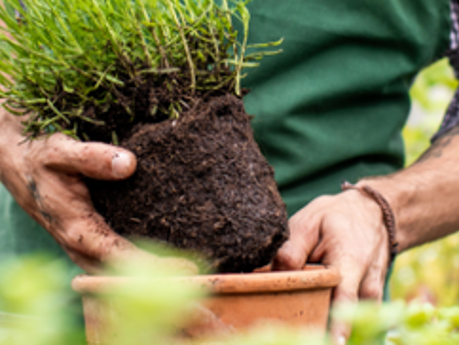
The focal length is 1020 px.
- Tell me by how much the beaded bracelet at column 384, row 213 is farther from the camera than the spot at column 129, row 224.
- 126 mm.
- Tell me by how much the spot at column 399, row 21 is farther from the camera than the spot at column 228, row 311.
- 332 mm.
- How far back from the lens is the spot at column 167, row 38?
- 669 mm.
